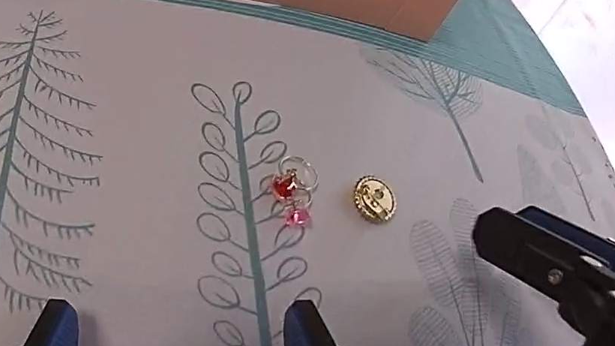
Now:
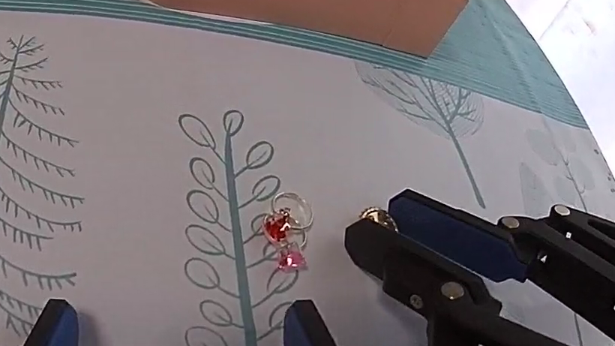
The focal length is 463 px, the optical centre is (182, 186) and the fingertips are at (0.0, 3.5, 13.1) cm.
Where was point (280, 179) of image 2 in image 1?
[286, 144]
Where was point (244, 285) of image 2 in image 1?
[253, 239]
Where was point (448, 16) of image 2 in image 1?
[447, 2]
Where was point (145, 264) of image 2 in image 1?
[160, 217]
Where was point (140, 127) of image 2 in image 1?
[155, 94]
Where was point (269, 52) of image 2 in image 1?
[277, 32]
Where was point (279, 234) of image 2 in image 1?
[286, 192]
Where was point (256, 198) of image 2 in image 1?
[265, 160]
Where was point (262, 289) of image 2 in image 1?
[270, 243]
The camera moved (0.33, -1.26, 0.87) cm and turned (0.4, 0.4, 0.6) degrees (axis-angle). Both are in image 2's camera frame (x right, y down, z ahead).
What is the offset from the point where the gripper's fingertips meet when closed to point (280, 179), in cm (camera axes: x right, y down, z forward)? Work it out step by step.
Same point in image 1: (286, 144)
Lens distortion: small
With the camera's turn undone = (286, 144) rotated by (-0.4, -0.4, -0.6) degrees = (282, 146)
Shift in y = 146 - 179 = -33 px
Pixels from centre = 146 - 186 = -40 px
Depth = (focal length * move down - pixels from centre * move ahead) / shift = (463 * (-1.26) - (-40) * 0.87) / (-33) = (-583.38 - (-34.8)) / (-33) = -548.58 / (-33) = 16.6 cm
Right of the camera = (x - centre x) * depth / focal length = (280 - 182) * 16.6 / 463 = 3.5 cm
Down from the camera = (y - centre y) * depth / focal length = (179 - 186) * 16.6 / 463 = -0.3 cm
Offset = (right, down, depth) - fingertips = (3.5, -0.3, 16.6) - (0.0, 3.5, 13.1) = (3.5, -3.8, 3.5) cm
Between the fingers? no
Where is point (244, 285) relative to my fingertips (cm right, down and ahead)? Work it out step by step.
Same point in image 1: (253, 239)
Lens distortion: small
With the camera's turn undone = (253, 239) rotated by (-0.4, -0.4, -0.6) degrees = (250, 241)
Shift in y = 241 - 285 = -44 px
Pixels from centre = 241 - 186 = 55 px
Depth = (focal length * move down - pixels from centre * move ahead) / shift = (463 * (-1.26) - 55 * 0.87) / (-44) = (-583.38 - 47.85) / (-44) = -631.23 / (-44) = 14.3 cm
Right of the camera = (x - centre x) * depth / focal length = (244 - 182) * 14.3 / 463 = 1.9 cm
Down from the camera = (y - centre y) * depth / focal length = (285 - 186) * 14.3 / 463 = 3.1 cm
Offset = (right, down, depth) - fingertips = (1.9, 3.1, 14.3) - (0.0, 3.5, 13.1) = (1.9, -0.4, 1.2) cm
Between the fingers? maybe
